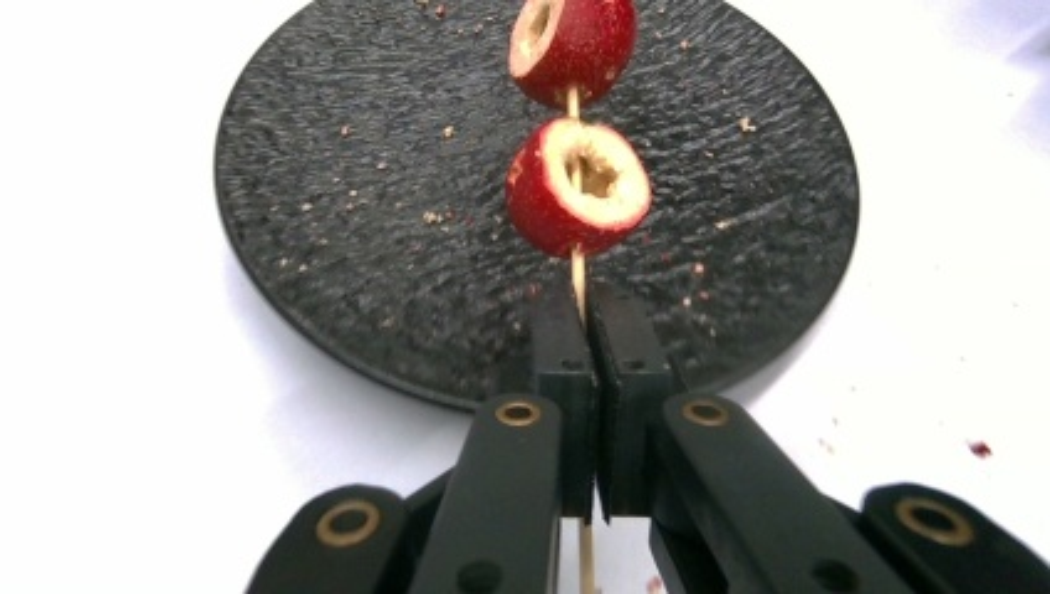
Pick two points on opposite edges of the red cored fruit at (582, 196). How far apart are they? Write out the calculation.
True span ≈ 2.4 cm
Opposite edges: (527, 141), (622, 236)
Span in pixels = sqrt((622 - 527)^2 + (236 - 141)^2) = 134 px
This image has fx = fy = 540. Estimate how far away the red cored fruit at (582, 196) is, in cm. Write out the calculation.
Distance from the camera = focal length * true span / span in pixels = 540 * 2.4 / 134 = 9.7 cm
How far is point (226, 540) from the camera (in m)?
0.13
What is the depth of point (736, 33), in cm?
21.6
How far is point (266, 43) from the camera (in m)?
0.19
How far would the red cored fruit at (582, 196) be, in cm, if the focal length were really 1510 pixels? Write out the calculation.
Distance from the camera = focal length * true span / span in pixels = 1510 * 2.4 / 134 = 27.0 cm
